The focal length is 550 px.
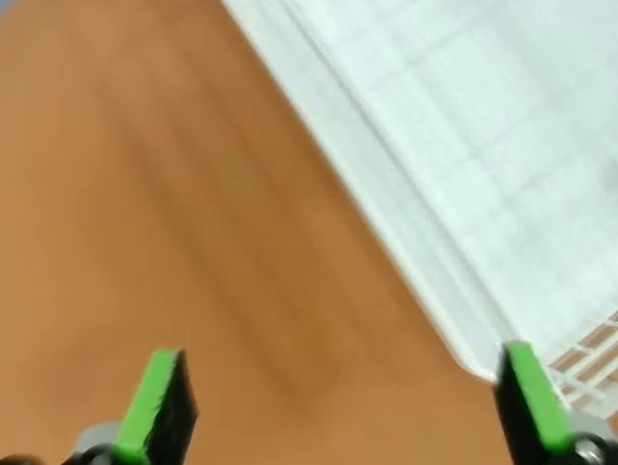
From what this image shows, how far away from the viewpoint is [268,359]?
352 mm

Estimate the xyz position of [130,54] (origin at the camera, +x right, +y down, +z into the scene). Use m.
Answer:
(-0.127, -0.124, 0.361)

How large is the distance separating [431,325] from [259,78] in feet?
0.652

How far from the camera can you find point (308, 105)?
1.159 ft

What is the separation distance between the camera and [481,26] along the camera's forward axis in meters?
0.352

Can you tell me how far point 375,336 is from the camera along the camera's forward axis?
351 mm

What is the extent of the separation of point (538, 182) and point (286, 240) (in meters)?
0.172

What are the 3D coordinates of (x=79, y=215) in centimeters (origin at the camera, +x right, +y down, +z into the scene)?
(-15.8, -1.0, 35.8)

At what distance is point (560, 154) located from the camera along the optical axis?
13.72 inches

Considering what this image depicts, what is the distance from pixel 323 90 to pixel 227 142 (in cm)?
7.1

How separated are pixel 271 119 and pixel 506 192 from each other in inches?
6.38

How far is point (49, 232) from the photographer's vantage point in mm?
359

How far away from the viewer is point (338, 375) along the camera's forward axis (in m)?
0.351

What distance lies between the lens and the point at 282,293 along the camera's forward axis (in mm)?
353

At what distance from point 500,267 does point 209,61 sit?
23.8 centimetres

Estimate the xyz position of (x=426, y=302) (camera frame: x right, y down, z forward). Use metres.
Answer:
(0.075, 0.045, 0.348)

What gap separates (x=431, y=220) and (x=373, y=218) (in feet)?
0.122

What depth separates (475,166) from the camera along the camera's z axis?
0.348 m
